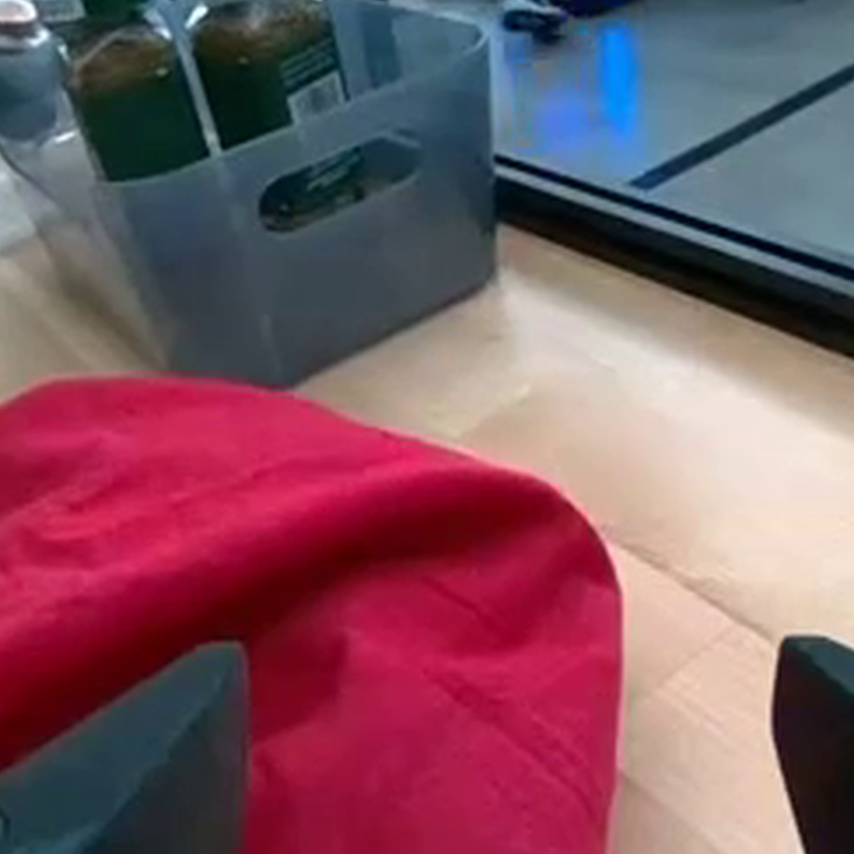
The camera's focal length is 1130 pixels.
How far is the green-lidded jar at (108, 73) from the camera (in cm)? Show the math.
Actual span ≈ 4.4 cm
Endpoints: (67, 87), (177, 50)
Apparent span = √((177 − 67)² + (87 − 50)²) = 116 px
Distance = focal length × actual span / apparent span = 1130 × 4.4 / 116 = 42.9 cm
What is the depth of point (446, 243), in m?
0.385
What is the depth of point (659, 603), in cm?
26.7
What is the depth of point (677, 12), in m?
3.335
